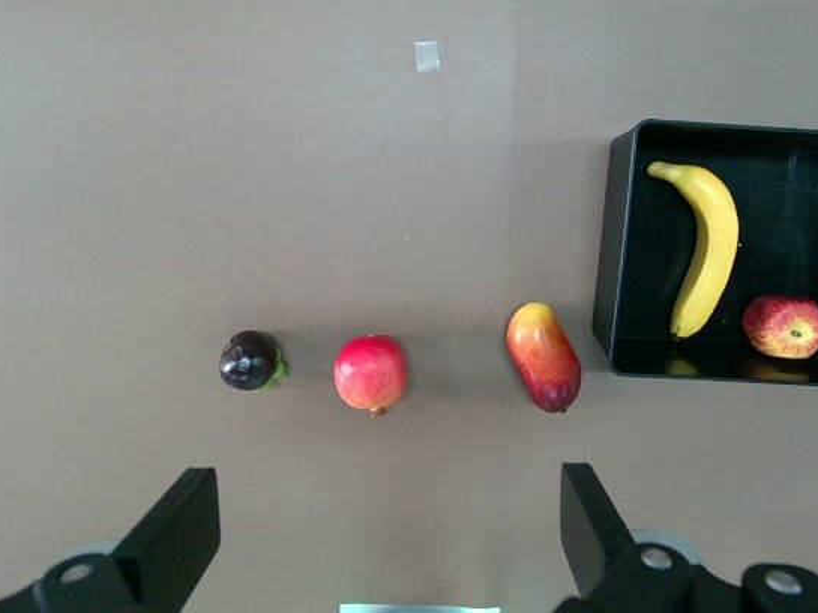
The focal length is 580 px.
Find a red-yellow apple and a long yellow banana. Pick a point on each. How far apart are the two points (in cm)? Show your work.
Red-yellow apple: pixel (782, 326), depth ≈ 59.1 cm
Long yellow banana: pixel (703, 191), depth ≈ 58.9 cm
Offset across the image ≈ 16.1 cm
Depth offset = 59.1 - 58.9 = 0.2 cm
Distance = √(offset across the image² + depth offset²) = √(16.1² + 0.2²) = 16.1 cm
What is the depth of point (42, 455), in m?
0.682
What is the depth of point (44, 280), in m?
0.645
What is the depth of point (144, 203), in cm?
63.0
